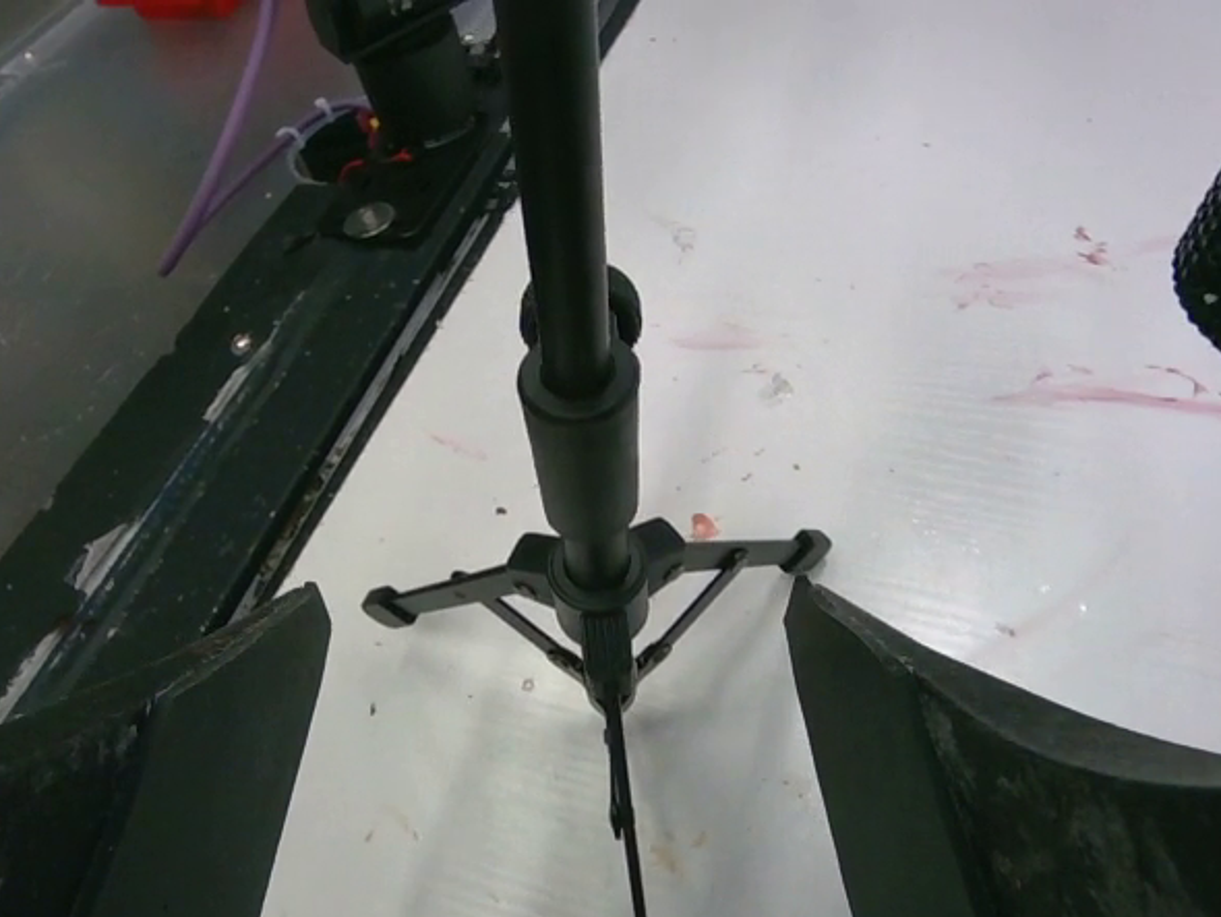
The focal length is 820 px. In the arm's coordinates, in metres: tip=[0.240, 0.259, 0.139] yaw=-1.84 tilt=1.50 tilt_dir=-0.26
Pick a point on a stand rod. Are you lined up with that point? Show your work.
Stand rod: pixel (547, 36)
Spot straight below the gripper: (641, 802)
Gap right in the picture ≈ 0.020 m, ignoring height (the point only appears left of the landing spot because of the viewpoint)
Gap up in the picture ≈ 0.016 m
Picture right, in the arm's axes = (cos(yaw), sin(yaw)) = (cos(-1.84), sin(-1.84)) = (-0.266, -0.964)
Picture up, in the arm's axes = (-sin(yaw), cos(yaw)) = (0.964, -0.266)
Move = gap right · picture right + gap up · picture up = 0.020 · (-0.266, -0.964) + 0.016 · (0.964, -0.266) = (0.010, -0.024) m
New position = tip + move = (0.240, 0.259) + (0.010, -0.024) = (0.250, 0.235) m
Length of the move = √(0.010² + (-0.024)²) = 0.026 m
Lined up (within 0.02 m)? 0.026 ≥ 0.02, so no
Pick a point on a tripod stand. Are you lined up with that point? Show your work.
Tripod stand: pixel (603, 570)
Spot straight below the gripper: (641, 802)
Gap right in the picture ≈ 0.006 m, ignoring height (the point only appears left of the landing spot because of the viewpoint)
Gap up in the picture ≈ 0.019 m
Picture right, in the arm's axes = (cos(yaw), sin(yaw)) = (cos(-1.84), sin(-1.84)) = (-0.266, -0.964)
Picture up, in the arm's axes = (-sin(yaw), cos(yaw)) = (0.964, -0.266)
Move = gap right · picture right + gap up · picture up = 0.006 · (-0.266, -0.964) + 0.019 · (0.964, -0.266) = (0.017, -0.011) m
New position = tip + move = (0.240, 0.259) + (0.017, -0.011) = (0.257, 0.248) m
Length of the move = √(0.017² + (-0.011)²) = 0.02025 m
Lined up (within 0.02 m)? 0.02025 ≥ 0.02, so no
